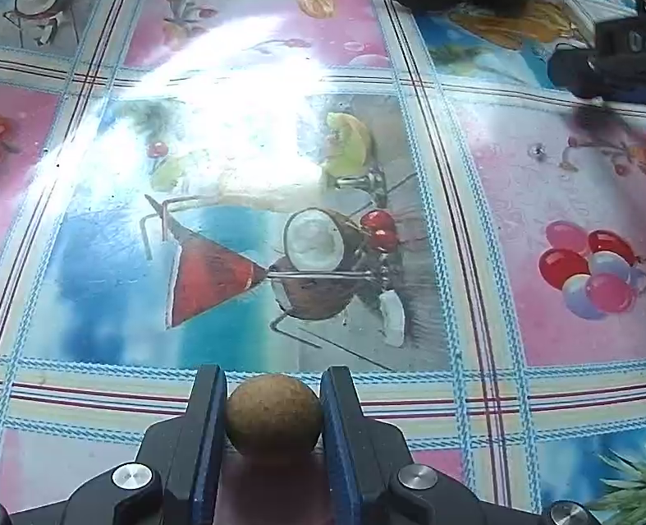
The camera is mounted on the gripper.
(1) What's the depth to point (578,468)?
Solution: It's 123 millimeters away.
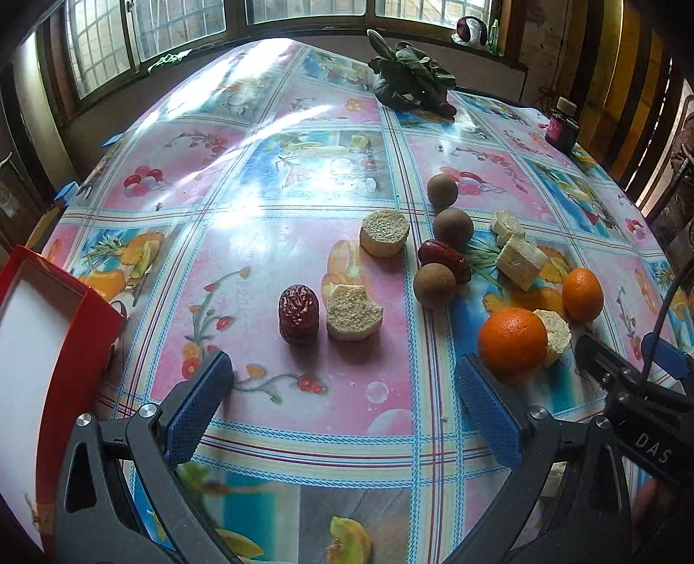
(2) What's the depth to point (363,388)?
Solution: It's 108 millimeters away.
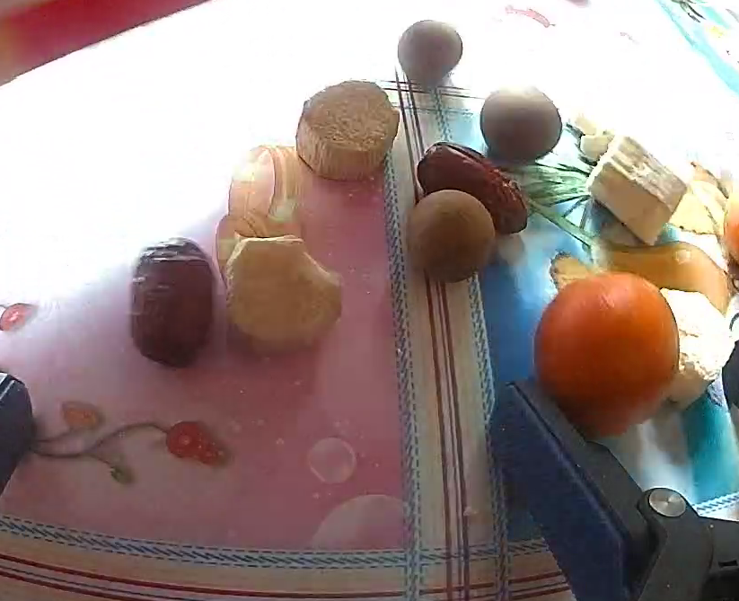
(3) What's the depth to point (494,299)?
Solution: It's 138 millimeters away.
